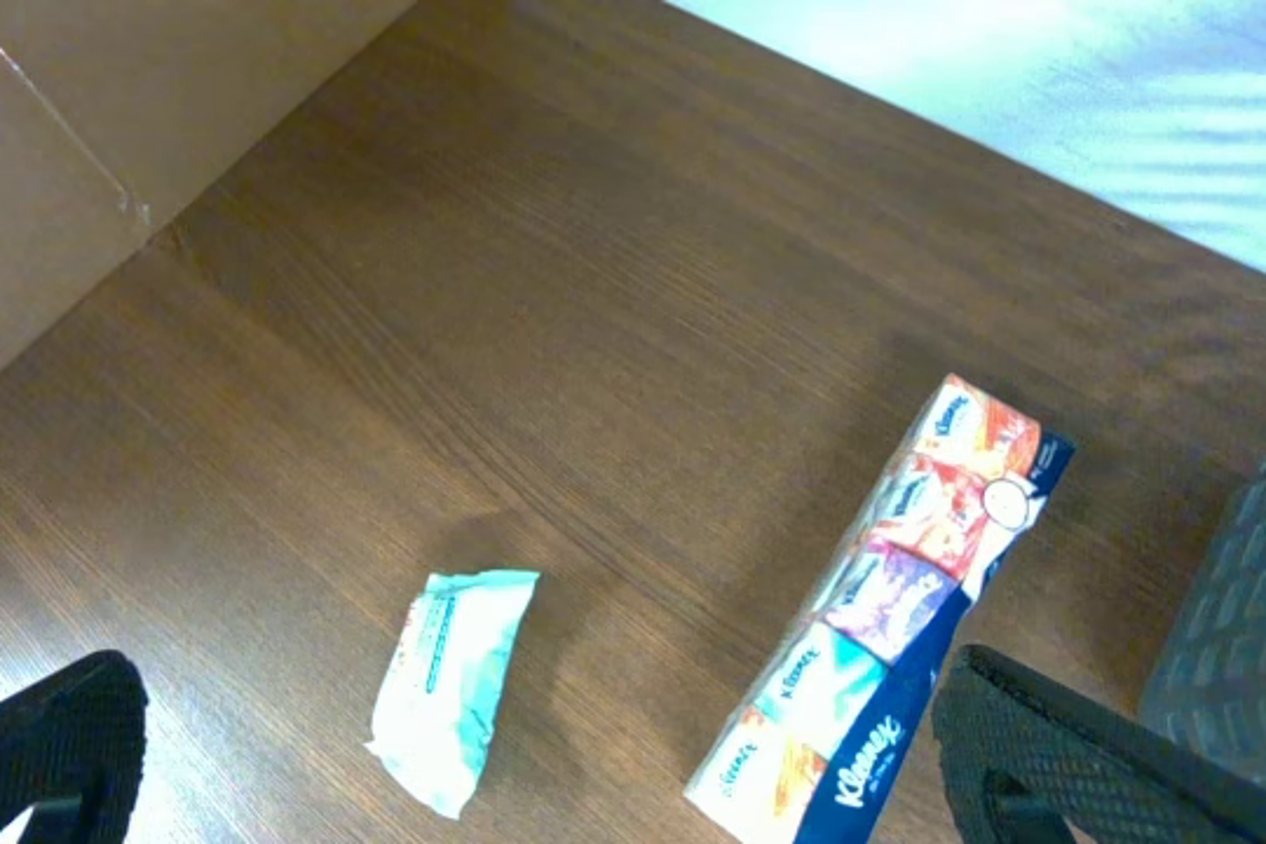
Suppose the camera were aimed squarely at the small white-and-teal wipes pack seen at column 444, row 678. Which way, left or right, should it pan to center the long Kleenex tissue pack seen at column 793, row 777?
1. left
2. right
2.
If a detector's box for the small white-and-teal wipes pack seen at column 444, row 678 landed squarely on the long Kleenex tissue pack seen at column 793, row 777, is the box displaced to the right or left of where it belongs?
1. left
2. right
2.
